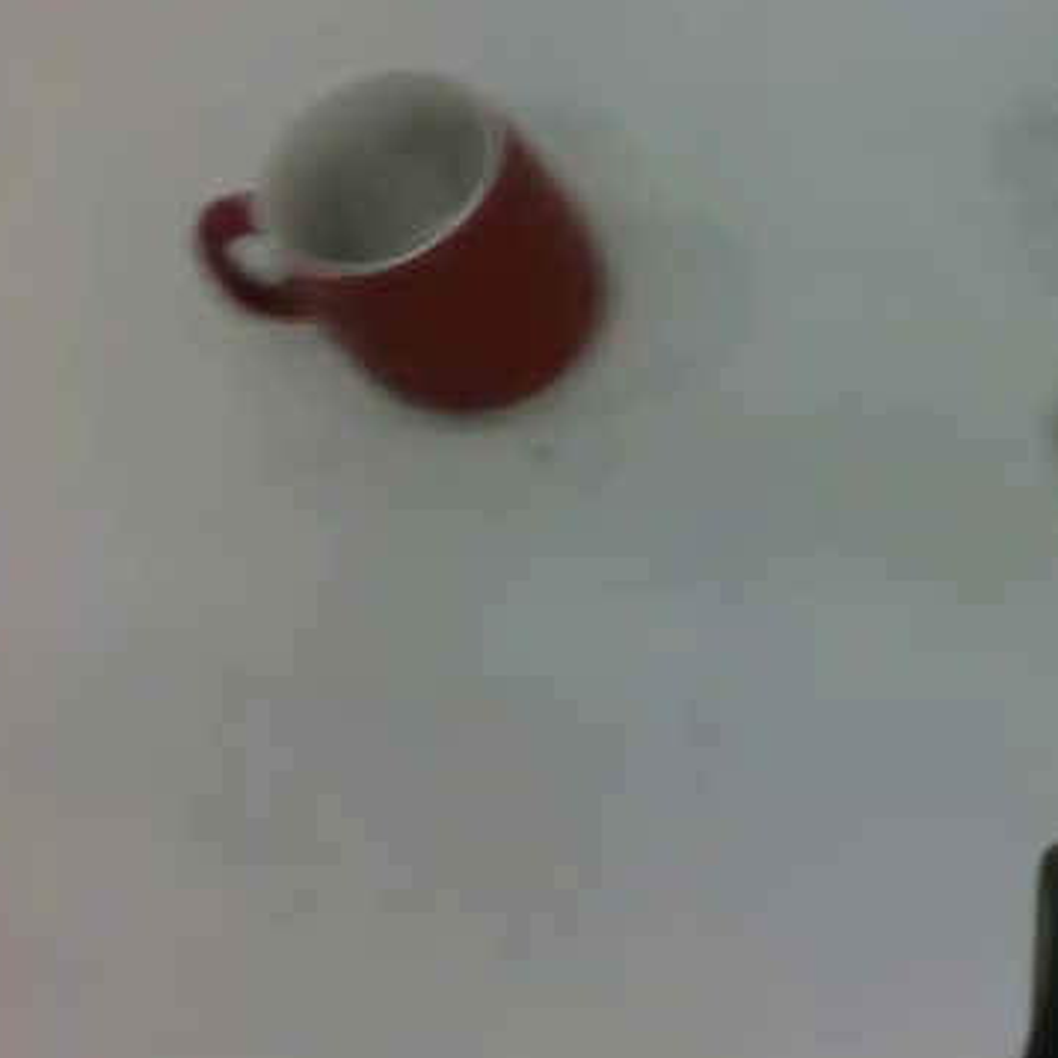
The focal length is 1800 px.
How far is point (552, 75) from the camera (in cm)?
66.7
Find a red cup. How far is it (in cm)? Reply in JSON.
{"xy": [431, 241], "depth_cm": 52.3}
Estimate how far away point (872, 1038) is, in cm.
48.0
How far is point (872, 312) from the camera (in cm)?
58.7
